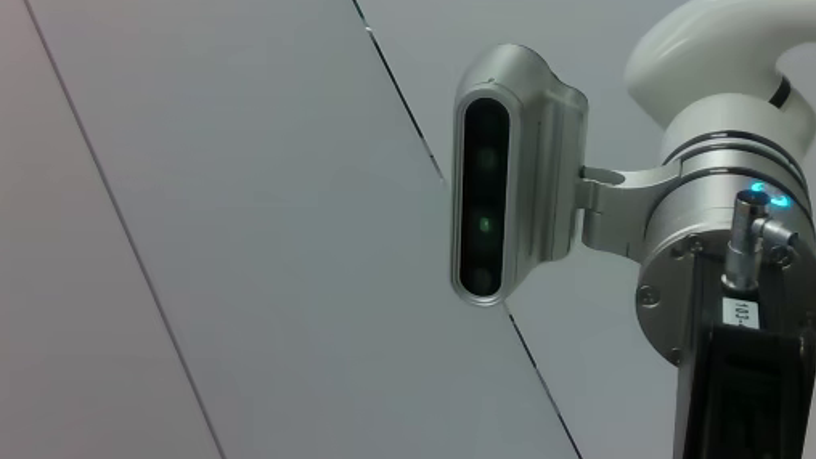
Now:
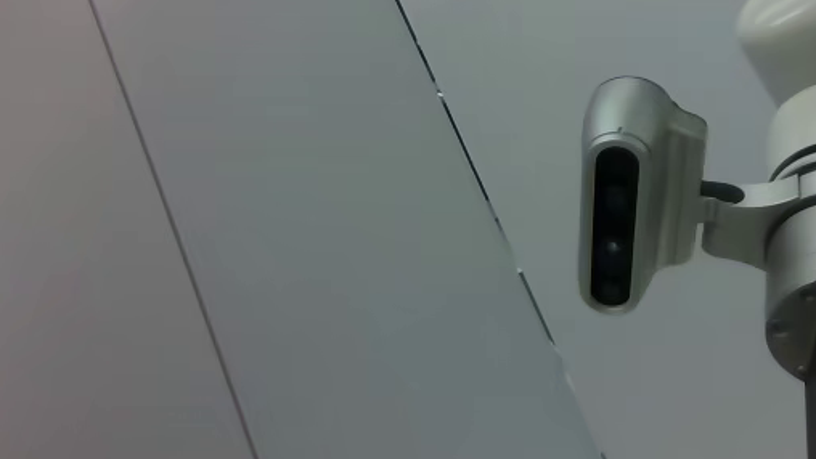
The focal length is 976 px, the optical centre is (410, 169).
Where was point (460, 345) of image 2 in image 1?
[393, 272]
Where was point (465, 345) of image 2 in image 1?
[398, 271]
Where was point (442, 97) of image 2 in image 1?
[371, 32]
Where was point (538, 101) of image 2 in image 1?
[464, 30]
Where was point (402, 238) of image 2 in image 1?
[333, 170]
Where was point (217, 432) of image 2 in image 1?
[153, 363]
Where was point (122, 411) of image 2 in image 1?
[56, 347]
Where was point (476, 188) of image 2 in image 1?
[406, 119]
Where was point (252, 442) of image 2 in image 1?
[189, 371]
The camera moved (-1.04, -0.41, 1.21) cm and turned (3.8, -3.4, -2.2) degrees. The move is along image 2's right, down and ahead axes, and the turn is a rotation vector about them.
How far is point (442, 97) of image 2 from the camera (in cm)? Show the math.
Match in image 1: (371, 32)
Lens distortion: small
Without the rotation = (371, 32) rotated by (-3.8, 3.4, 2.2) degrees = (433, 97)
Disparity in x = 433 − 442 = -9 px, too small to triangulate
Estimated depth ≈ 103.8 cm
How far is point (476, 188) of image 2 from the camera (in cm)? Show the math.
Match in image 1: (406, 119)
Lens distortion: small
Without the rotation = (406, 119) rotated by (-3.8, 3.4, 2.2) degrees = (465, 185)
Disparity in x = 465 − 476 = -11 px
Pixels from centre = 465 − 410 = 55 px
Depth = (focal length × move right − pixels from centre × move ahead) / disparity = (976 × (-1.04) − 55 × 1.21) / (-11) = (-1015.04 − 66.55) / (-11) = -1081.59 / (-11) = 98.3 cm
